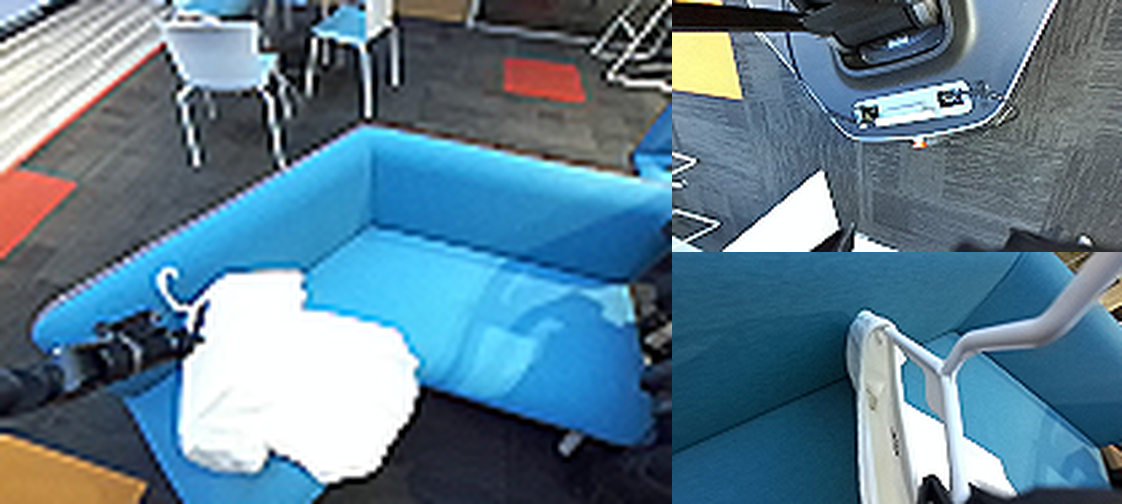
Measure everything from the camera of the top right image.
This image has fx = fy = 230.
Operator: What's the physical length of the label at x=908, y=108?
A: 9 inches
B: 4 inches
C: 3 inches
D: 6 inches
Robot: A: 9 inches
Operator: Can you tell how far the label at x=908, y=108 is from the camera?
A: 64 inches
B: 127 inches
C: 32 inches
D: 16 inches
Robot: D: 16 inches
